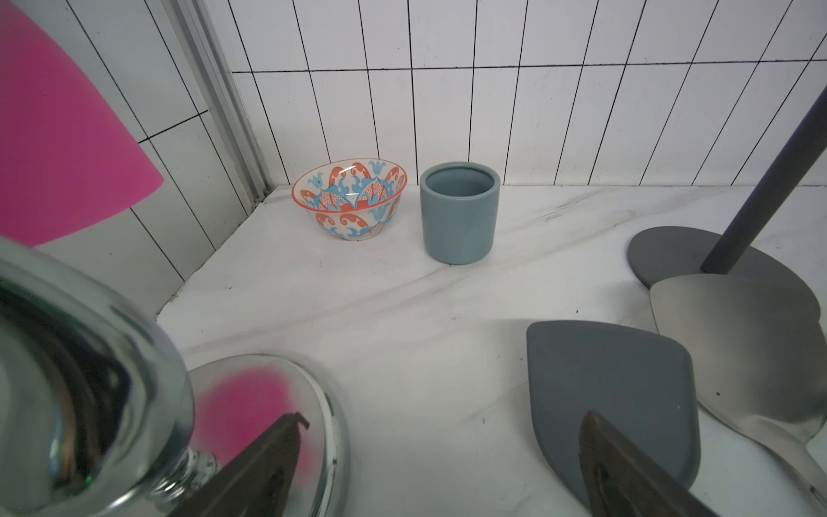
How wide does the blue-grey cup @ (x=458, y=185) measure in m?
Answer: 0.066 meters
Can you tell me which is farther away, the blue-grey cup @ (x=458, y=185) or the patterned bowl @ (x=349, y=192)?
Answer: the patterned bowl
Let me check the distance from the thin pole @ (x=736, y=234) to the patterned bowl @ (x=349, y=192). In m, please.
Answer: 0.371 meters
